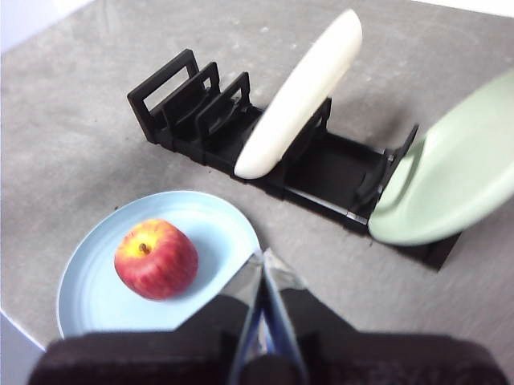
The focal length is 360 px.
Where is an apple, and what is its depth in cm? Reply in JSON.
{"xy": [156, 258], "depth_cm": 31.4}
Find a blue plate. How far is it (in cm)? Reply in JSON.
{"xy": [95, 302], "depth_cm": 36.6}
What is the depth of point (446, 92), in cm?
51.6
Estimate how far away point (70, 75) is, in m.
0.636
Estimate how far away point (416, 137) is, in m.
0.470
